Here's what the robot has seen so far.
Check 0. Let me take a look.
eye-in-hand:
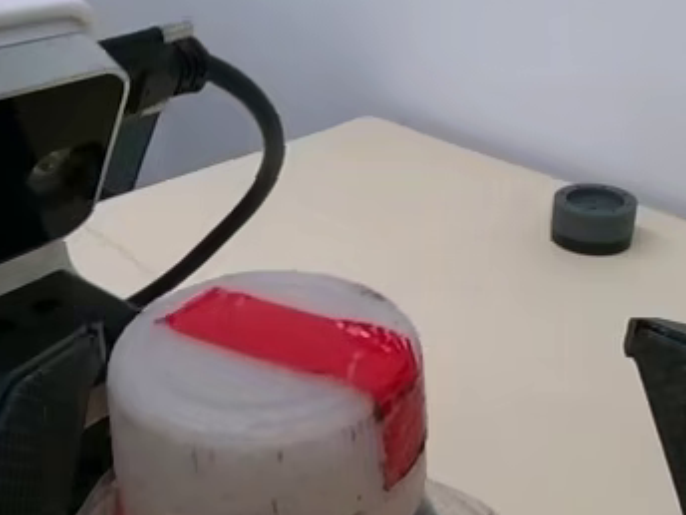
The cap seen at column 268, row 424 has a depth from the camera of 0.08 m.
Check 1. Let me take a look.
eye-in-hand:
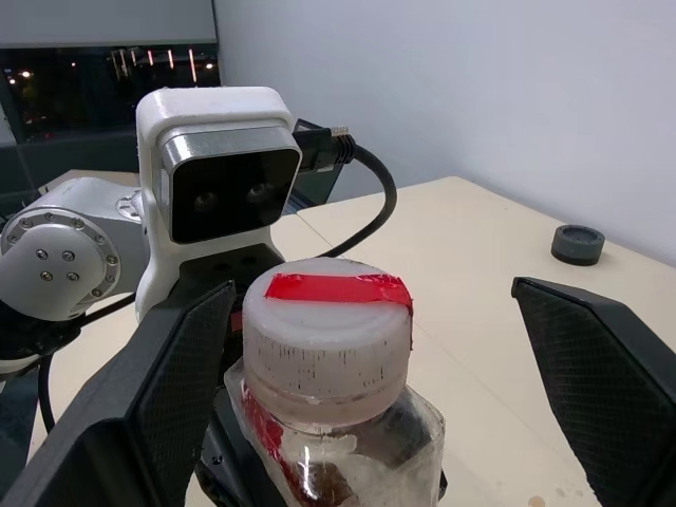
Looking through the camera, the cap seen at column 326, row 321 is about 0.09 m away.
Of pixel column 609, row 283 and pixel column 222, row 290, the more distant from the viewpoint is pixel column 609, row 283.
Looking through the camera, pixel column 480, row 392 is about 0.37 m away.
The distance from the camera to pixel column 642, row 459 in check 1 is 0.06 m.
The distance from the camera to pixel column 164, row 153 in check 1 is 0.11 m.
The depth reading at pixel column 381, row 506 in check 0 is 0.09 m.
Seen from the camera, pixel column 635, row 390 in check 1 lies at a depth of 0.06 m.
